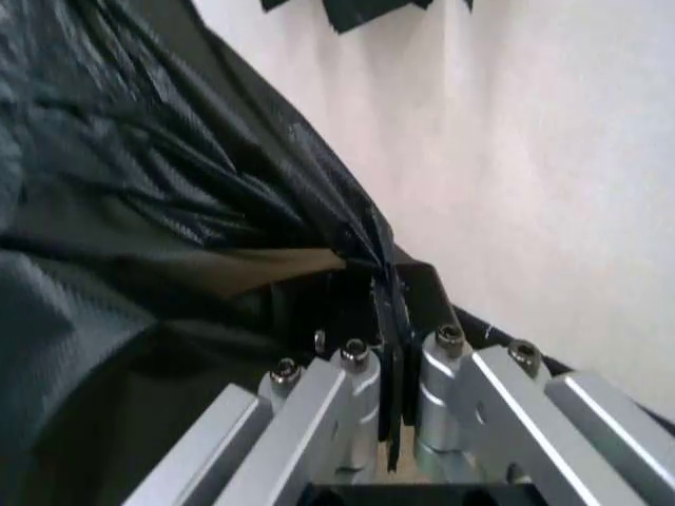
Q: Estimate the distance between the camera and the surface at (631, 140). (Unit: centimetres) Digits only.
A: 30.0
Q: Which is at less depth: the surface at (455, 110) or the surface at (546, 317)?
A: surface at (455, 110)
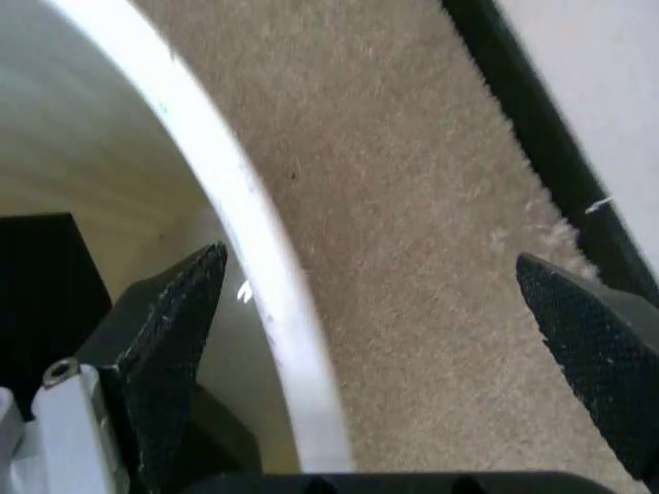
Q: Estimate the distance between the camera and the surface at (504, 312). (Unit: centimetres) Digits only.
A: 33.2
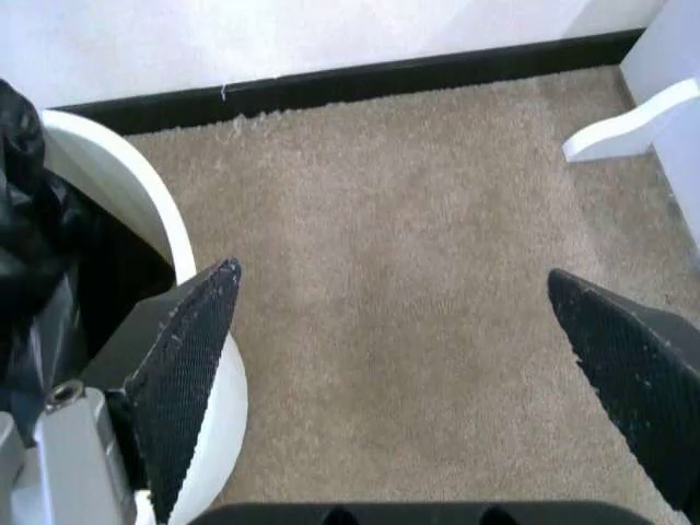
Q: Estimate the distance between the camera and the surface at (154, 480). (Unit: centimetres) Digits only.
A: 7.0
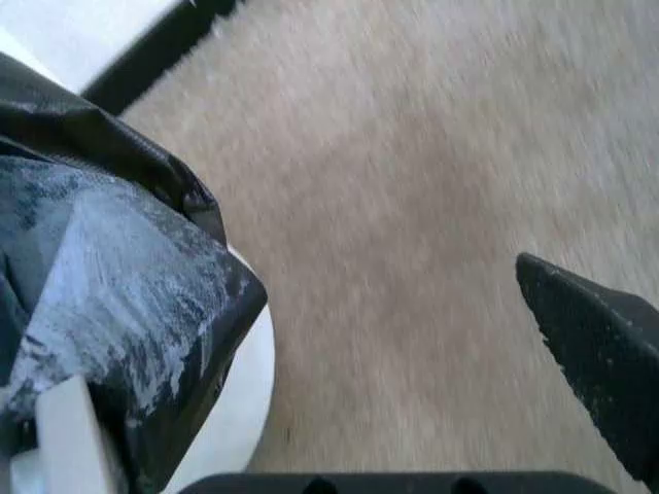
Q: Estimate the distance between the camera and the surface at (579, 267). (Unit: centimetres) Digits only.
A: 25.9
